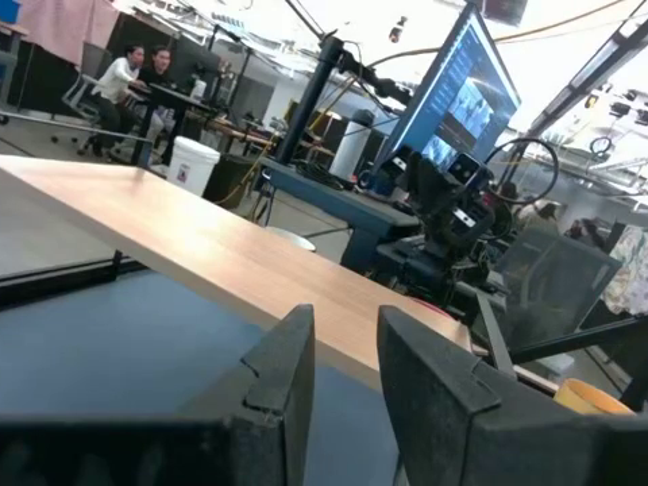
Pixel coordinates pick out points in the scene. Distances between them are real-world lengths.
how far between pixel (50, 91) and pixel (573, 64)
No need to be exact. Spell it out.
one hundred sixty-two inches
Pixel (313, 91) is how far from pixel (424, 375)? No need to be exact. Spell it out.
fifty-one inches
Could you work out the distance between pixel (97, 301) and pixel (103, 173)? No need to be exact. Spell it out.
six inches
